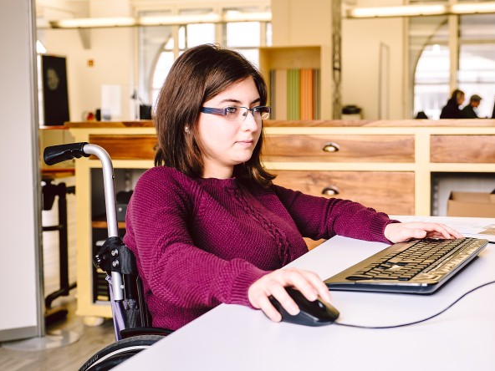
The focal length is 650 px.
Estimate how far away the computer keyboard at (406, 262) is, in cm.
106.0
